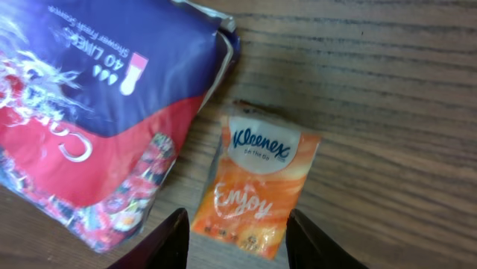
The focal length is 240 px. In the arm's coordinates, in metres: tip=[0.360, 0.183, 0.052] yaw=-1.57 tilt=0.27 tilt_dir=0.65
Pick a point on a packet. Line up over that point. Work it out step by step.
Packet: at (267, 149)
Where the gripper would land: (245, 191)
Gap right in the image ≈ 0.010 m
Gap up in the image ≈ 0.022 m
Image right, in the arm's axes = (cos(yaw), sin(yaw)) = (cos(-1.57), sin(-1.57)) = (0.001, -1.000)
Image up, in the arm's axes = (-sin(yaw), cos(yaw)) = (1.000, 0.001)
Move = gap right × image right + gap up × image up = 0.010 × (0.001, -1.000) + 0.022 × (1.000, 0.001) = (0.022, -0.010) m
Goal = tip + move = (0.360, 0.183) + (0.022, -0.010) = (0.382, 0.173) m
Distance to move = √(0.022² + (-0.010)²) = 0.024 m
Lined up before the move (within 0.02 m)? 0.024 ≥ 0.02, so no
